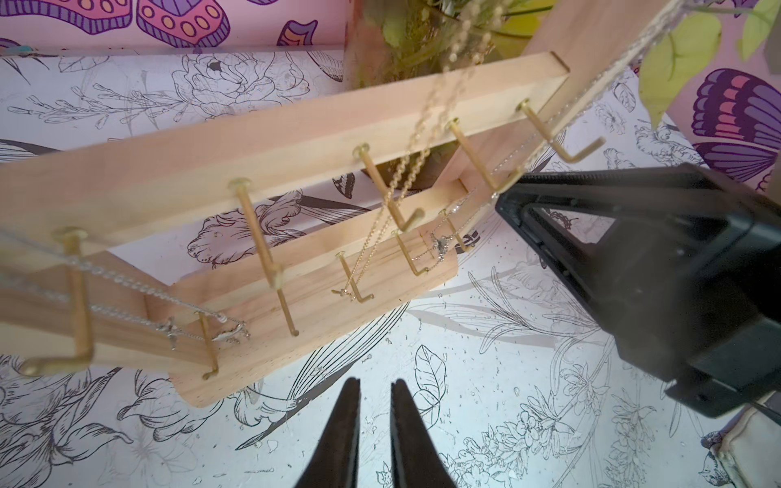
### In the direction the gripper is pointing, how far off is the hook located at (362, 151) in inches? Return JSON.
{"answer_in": 1.3}

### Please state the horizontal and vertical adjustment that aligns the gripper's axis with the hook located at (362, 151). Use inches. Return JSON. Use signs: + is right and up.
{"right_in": -0.2, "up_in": 2.8}

